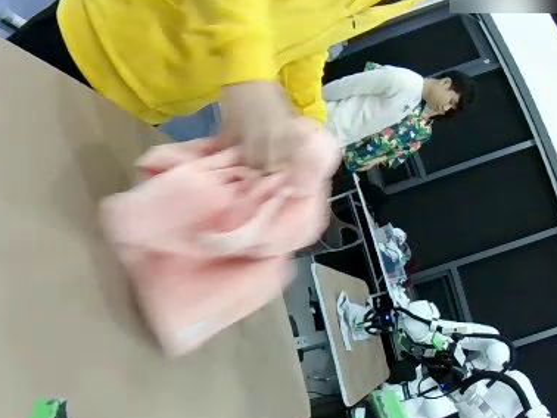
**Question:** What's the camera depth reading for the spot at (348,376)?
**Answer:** 206.4cm

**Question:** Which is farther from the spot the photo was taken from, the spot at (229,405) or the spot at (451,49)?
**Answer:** the spot at (451,49)

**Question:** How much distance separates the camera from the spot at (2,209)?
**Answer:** 51.4cm

